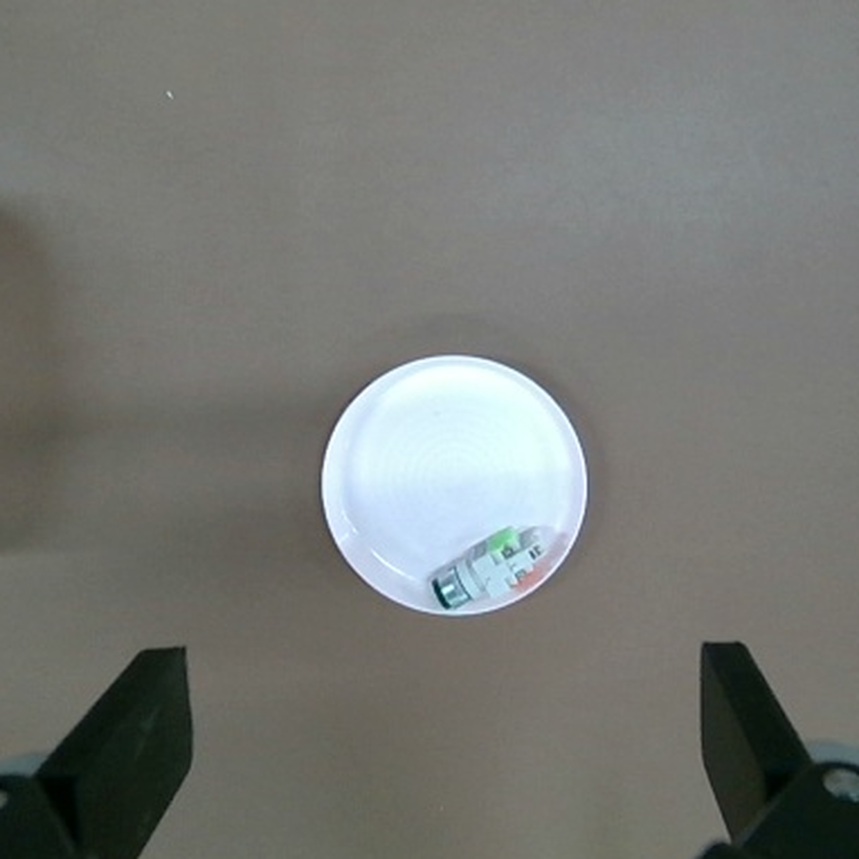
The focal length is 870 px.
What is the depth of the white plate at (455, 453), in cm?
60.9
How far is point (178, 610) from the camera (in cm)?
63.0
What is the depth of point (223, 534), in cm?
62.5
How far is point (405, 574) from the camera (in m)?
0.624
